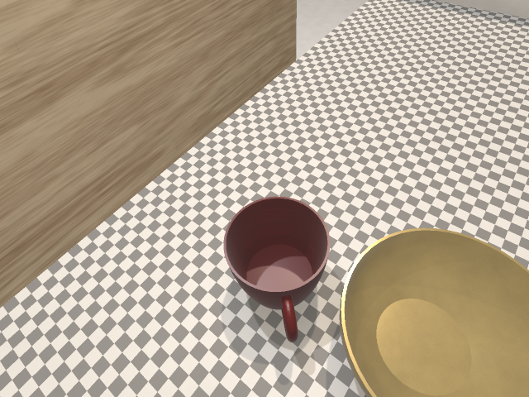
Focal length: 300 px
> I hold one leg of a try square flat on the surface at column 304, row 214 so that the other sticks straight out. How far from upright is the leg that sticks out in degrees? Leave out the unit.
88
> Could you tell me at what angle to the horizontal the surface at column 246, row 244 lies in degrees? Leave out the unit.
82
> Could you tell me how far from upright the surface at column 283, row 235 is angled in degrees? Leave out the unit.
10
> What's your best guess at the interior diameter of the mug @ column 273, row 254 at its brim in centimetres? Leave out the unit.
9.2
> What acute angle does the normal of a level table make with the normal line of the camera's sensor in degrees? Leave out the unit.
36
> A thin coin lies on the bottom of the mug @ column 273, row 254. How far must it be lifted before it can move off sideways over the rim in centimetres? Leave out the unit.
8.2
